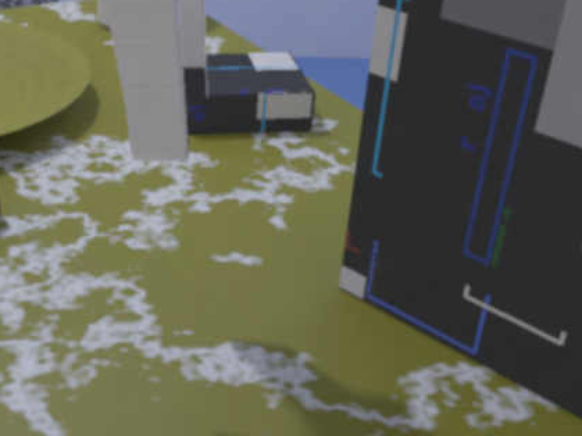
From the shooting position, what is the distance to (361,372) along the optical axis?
1.315 ft

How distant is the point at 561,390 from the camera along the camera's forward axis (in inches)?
15.33

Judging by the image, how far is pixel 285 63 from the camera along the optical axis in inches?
25.36

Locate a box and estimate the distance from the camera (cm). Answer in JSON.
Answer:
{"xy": [253, 96], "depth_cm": 59.3}

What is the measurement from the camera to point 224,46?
2.455ft

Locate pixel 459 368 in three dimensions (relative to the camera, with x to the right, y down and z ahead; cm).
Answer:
(7.2, 6.5, 41.0)

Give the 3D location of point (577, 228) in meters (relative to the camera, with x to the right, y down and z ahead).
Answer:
(0.106, 0.004, 0.362)

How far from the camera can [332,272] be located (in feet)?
1.536

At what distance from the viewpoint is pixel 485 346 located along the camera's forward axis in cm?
40.8

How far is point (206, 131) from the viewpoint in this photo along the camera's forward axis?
1.962ft

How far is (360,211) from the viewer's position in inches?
16.94
